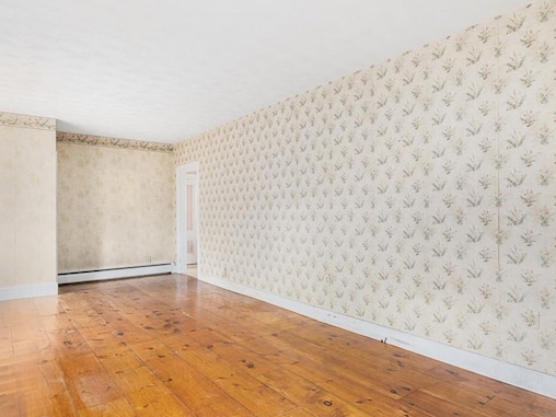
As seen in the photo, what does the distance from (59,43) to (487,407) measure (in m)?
4.25

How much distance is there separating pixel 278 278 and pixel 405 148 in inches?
94.3

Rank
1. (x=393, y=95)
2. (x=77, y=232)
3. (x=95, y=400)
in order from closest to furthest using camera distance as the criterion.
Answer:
1. (x=95, y=400)
2. (x=393, y=95)
3. (x=77, y=232)

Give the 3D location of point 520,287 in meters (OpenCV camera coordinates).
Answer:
(1.73, 0.56, 2.49)

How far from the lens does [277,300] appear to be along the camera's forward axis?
4.62 m

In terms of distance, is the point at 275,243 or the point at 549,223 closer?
the point at 549,223

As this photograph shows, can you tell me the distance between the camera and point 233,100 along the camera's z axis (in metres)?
4.49

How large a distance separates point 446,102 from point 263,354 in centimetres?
268

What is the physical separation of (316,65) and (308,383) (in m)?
2.90

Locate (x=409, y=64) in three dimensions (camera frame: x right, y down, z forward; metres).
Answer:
(1.20, -1.31, 3.17)

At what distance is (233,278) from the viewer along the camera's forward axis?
18.1 feet

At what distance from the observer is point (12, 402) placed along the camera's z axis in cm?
225

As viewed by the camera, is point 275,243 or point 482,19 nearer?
point 482,19

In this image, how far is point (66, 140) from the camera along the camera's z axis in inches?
245

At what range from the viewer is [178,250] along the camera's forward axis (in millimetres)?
7267

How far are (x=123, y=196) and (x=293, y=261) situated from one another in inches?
165

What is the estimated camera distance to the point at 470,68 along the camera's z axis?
2.77m

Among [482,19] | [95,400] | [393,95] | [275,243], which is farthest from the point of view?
[275,243]

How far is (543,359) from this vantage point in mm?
2384

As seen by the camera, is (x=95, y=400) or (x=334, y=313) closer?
(x=95, y=400)

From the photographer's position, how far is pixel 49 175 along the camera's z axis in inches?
210

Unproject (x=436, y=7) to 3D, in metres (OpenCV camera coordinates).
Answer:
(1.14, -1.45, 2.52)

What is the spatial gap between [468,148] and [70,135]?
643 centimetres
